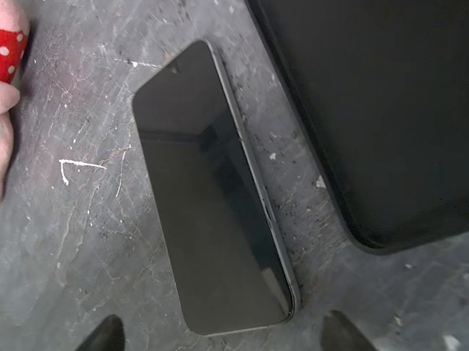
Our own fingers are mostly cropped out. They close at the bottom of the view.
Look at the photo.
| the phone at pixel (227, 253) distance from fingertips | 64 mm |
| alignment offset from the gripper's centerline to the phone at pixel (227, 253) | right by 3 mm; down by 21 mm |
